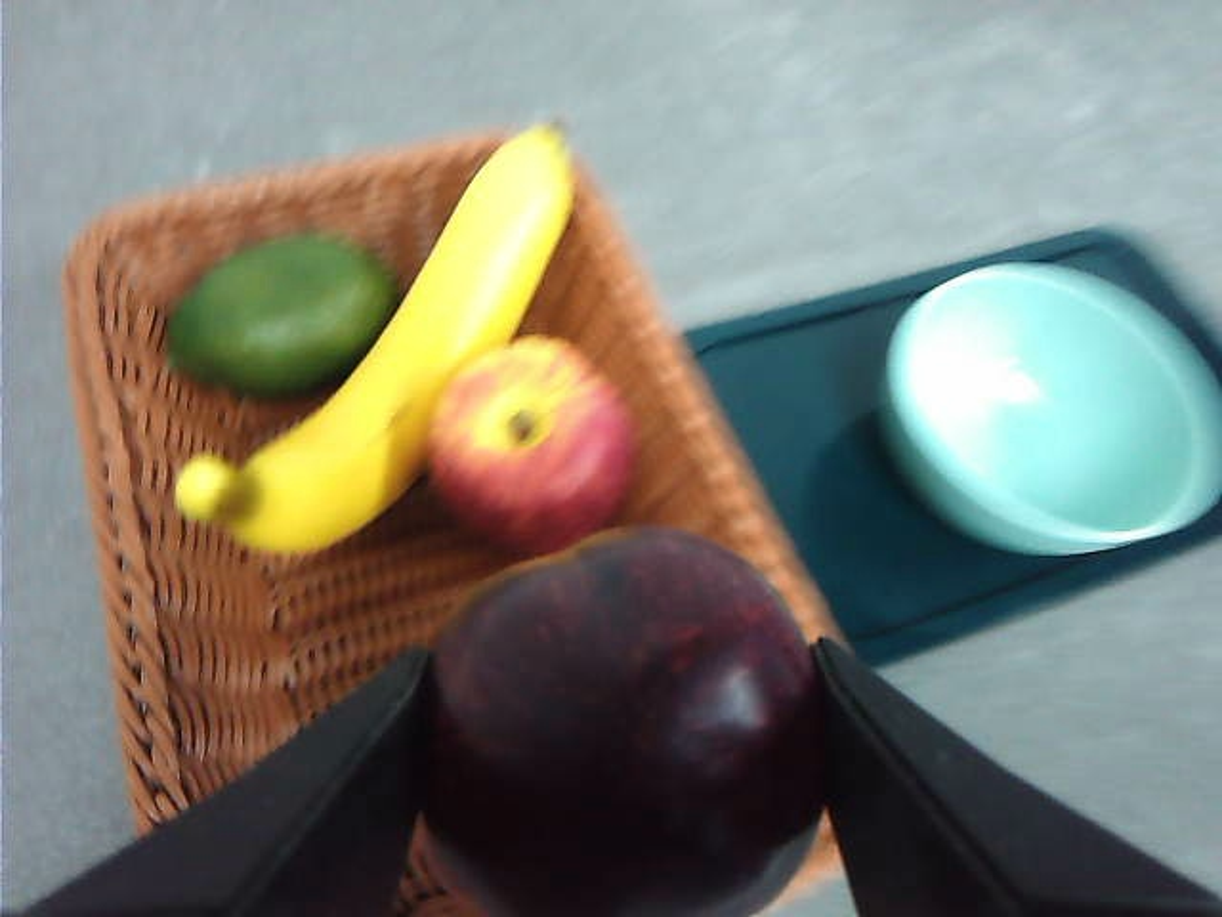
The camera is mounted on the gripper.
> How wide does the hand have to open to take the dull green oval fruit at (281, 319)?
57 mm
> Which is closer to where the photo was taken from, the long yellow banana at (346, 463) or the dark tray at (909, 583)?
the long yellow banana
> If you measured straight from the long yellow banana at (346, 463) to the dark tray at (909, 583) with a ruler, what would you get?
220 mm
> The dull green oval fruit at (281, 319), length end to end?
82 mm
